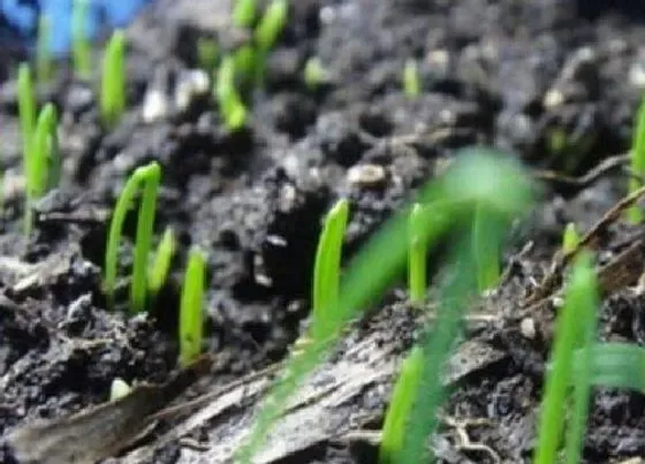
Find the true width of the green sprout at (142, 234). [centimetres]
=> approximately 0.6 centimetres
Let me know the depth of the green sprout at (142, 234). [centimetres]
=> approximately 28.4 centimetres
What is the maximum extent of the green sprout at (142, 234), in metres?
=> approximately 0.020 metres
